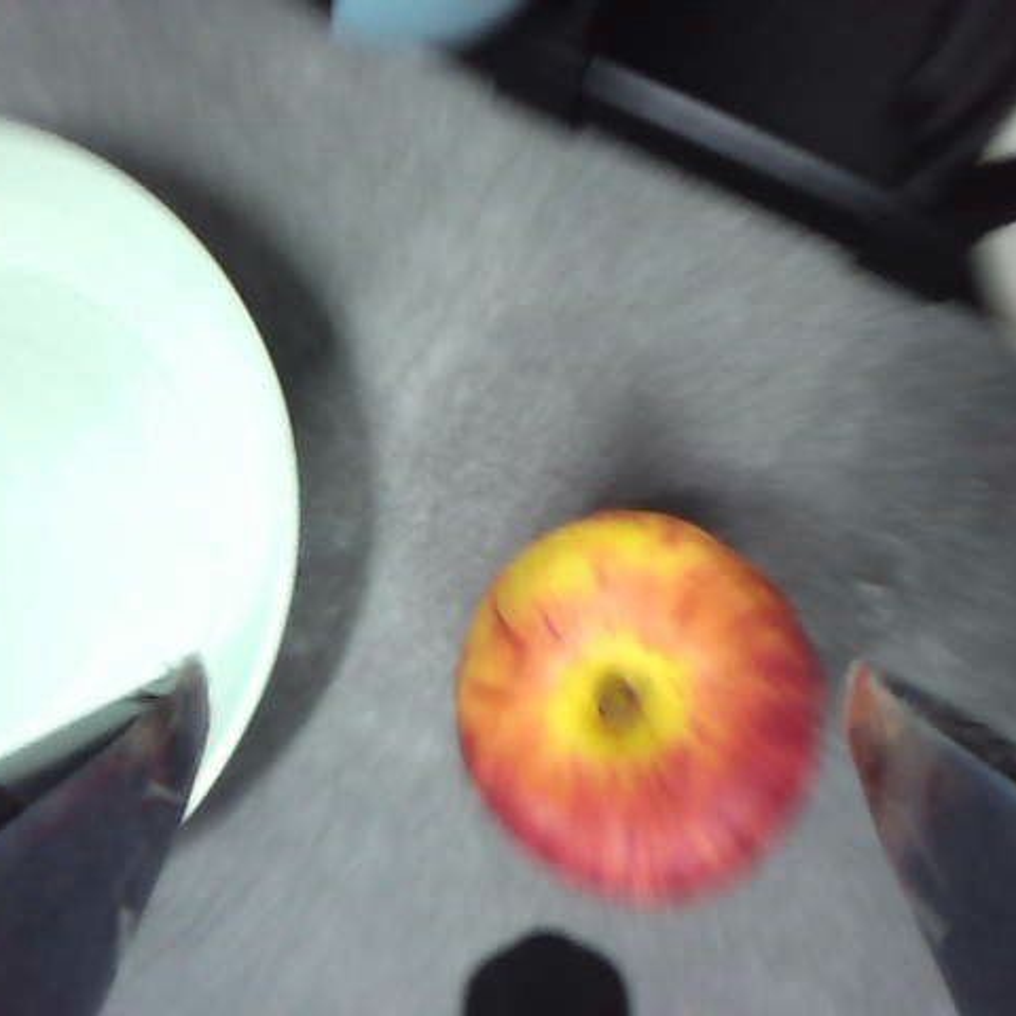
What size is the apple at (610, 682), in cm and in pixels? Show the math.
Physical size ≈ 6.6 cm
Edges: (491, 587), (785, 822)
Size in the image = √((785 - 491)² + (822 - 587)²) = 376 px
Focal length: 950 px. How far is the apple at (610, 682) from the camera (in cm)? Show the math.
Distance = focal length × physical size / size in the image = 950 × 6.6 / 376 = 16.7 cm
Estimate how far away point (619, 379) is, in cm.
23.8
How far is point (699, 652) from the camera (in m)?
0.164
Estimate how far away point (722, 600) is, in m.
0.166
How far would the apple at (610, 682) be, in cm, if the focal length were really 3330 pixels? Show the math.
Distance = focal length × physical size / size in the image = 3330 × 6.6 / 376 = 58.5 cm
